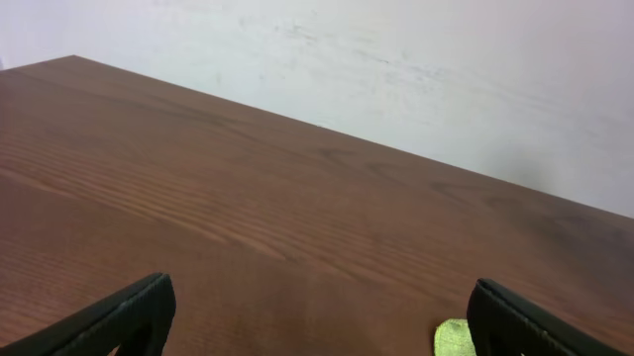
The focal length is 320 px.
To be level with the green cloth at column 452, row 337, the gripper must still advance 128 mm.
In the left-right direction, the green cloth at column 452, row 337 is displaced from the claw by 122 mm right.
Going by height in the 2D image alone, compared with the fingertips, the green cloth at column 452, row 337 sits lower.
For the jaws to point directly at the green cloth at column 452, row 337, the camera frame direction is down.
